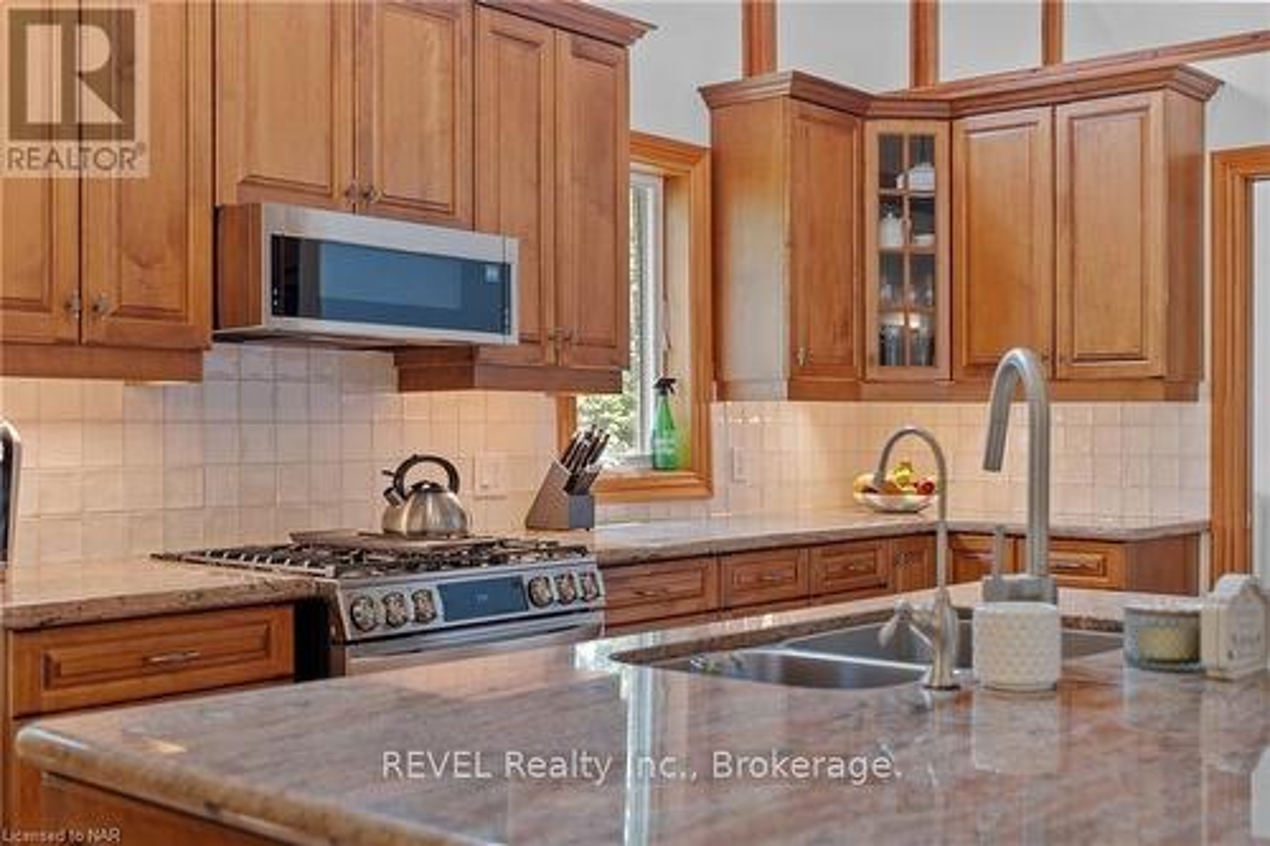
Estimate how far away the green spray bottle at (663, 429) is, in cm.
523.8
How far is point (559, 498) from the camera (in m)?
4.47
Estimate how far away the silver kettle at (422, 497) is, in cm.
384.0
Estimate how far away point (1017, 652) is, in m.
1.87
